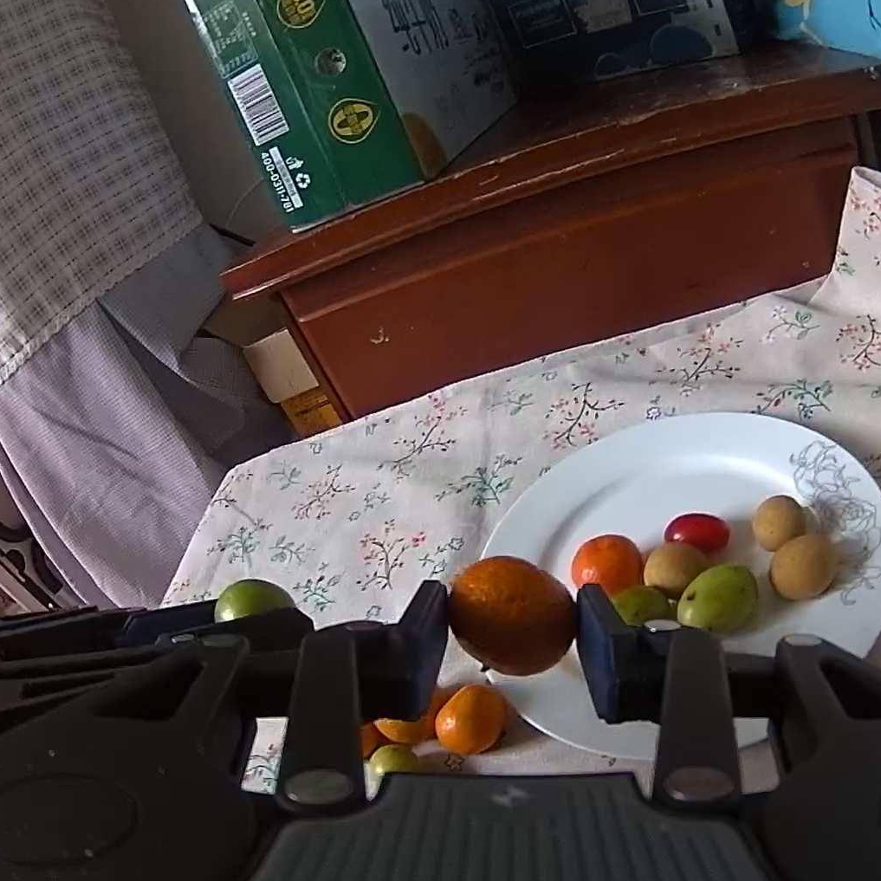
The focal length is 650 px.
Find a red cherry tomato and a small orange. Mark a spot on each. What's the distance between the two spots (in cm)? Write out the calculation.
Red cherry tomato: at (696, 529), depth: about 28.9 cm
Small orange: at (470, 725), depth: about 25.0 cm
Difference in the image plane: about 12.8 cm
Depth difference = 28.9 - 25.0 = 3.9 cm
Total distance = sqrt(difference in the image plane^2 + depth difference^2) = sqrt(12.8^2 + 3.9^2) = 13.4 cm
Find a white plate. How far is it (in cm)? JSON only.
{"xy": [657, 470], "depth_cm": 35.4}
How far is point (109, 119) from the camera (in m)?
0.55
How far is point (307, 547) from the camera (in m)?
0.43
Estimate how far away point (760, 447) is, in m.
0.33
